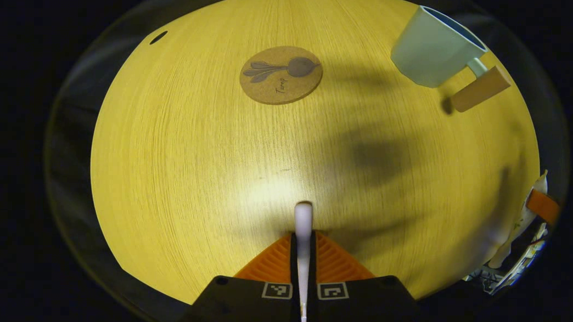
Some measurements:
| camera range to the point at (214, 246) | 0.141 m. |
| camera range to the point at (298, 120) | 0.138 m. |
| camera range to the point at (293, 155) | 0.137 m. |
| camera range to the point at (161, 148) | 0.153 m. |
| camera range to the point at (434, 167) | 0.122 m. |
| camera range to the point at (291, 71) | 0.137 m. |
